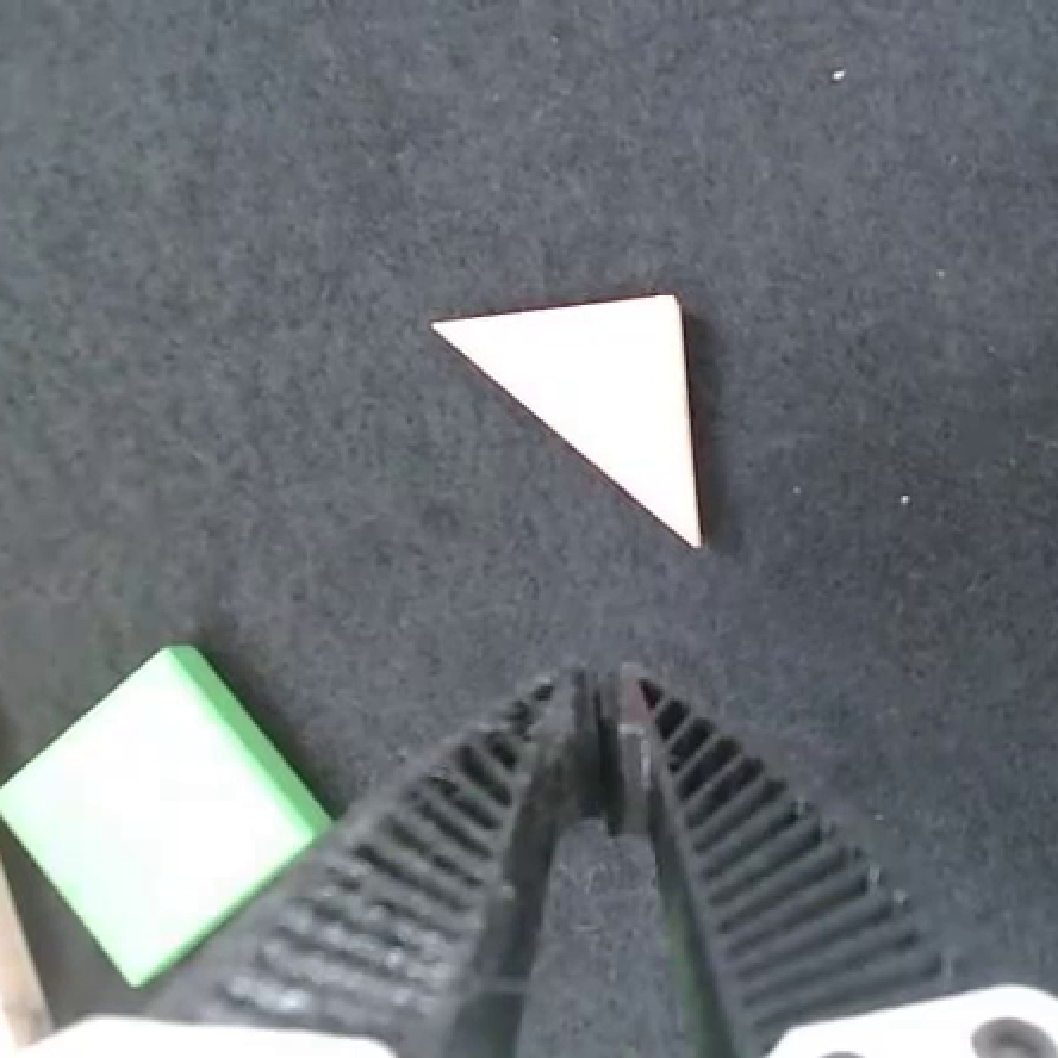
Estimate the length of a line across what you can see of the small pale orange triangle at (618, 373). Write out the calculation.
True size: about 2.7 cm
Edge pixels: (563, 440), (678, 303)
Size in the image = sqrt((678 - 563)^2 + (440 - 303)^2) = 179 px
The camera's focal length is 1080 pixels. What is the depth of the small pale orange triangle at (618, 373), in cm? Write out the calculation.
Depth = focal length * true size / size in the image = 1080 * 2.7 / 179 = 16.3 cm
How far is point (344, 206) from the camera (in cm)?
16.6
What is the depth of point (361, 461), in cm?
16.6
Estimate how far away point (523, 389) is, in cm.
16.3
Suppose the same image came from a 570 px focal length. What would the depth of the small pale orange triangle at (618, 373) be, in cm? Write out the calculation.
Depth = focal length * true size / size in the image = 570 * 2.7 / 179 = 8.6 cm
